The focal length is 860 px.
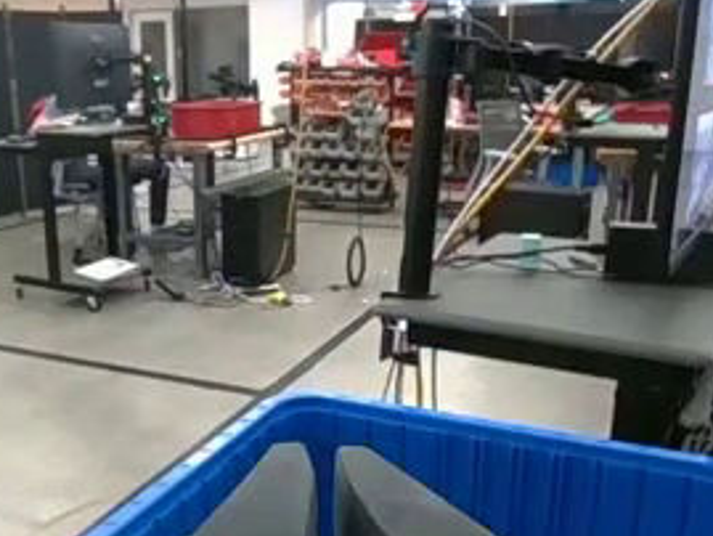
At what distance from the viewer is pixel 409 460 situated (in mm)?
761

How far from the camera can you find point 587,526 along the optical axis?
0.709 m

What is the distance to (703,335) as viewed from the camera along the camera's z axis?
1.208m

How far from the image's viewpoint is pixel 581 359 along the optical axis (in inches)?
47.72

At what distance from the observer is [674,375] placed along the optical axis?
1161mm

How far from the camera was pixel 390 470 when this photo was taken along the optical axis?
9.6 cm

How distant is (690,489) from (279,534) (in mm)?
666

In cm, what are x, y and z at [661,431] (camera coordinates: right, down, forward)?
(40.1, 21.9, 118.9)

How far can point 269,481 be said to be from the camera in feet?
0.295

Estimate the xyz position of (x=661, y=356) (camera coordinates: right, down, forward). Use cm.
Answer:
(38.8, 11.7, 116.1)

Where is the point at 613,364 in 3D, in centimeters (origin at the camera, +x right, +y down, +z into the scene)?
(33.7, 13.1, 119.0)

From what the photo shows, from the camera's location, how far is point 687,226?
4.345 ft

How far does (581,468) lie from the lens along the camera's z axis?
0.704 meters
